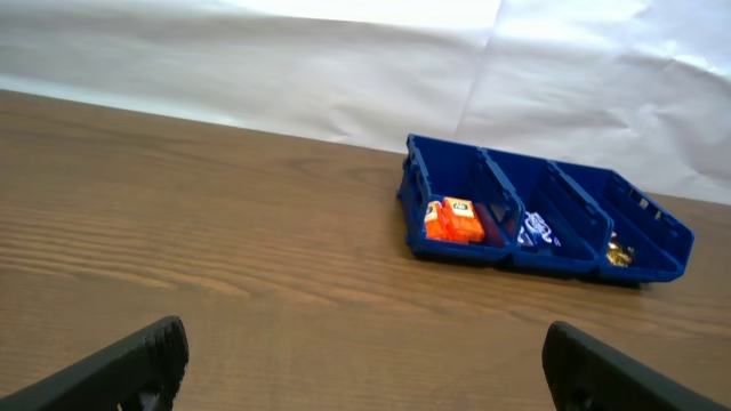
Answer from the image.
the orange packs near (454, 219) fingertip range	32.5 cm
